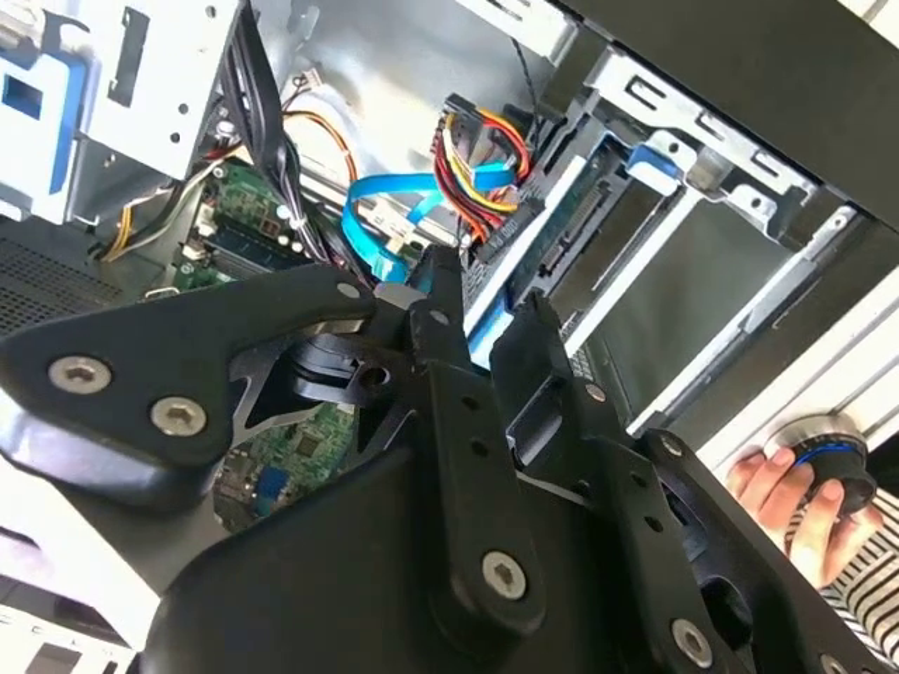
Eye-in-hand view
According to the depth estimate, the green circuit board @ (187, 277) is 36.5 centimetres from the camera.
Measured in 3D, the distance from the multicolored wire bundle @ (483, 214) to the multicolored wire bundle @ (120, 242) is 26.0 centimetres.
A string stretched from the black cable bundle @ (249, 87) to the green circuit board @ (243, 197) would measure 14.3 centimetres.
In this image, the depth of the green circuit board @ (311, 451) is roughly 44.2 centimetres.
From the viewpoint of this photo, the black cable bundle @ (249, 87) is 20.4 centimetres away.
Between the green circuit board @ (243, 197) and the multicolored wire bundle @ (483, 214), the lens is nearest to the multicolored wire bundle.
